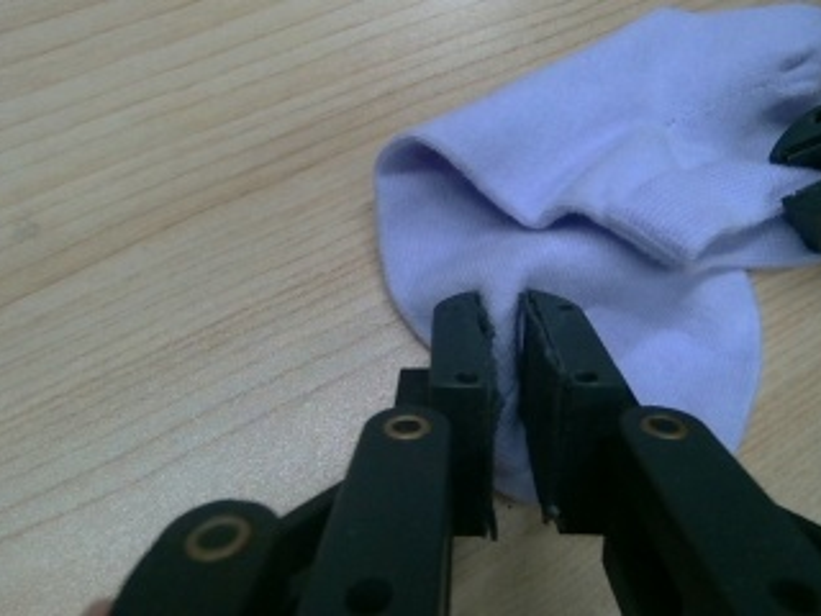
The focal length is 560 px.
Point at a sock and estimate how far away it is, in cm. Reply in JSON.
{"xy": [588, 188], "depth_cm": 10.0}
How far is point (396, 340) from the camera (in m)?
0.12
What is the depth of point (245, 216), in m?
0.12
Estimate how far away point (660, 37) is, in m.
0.13
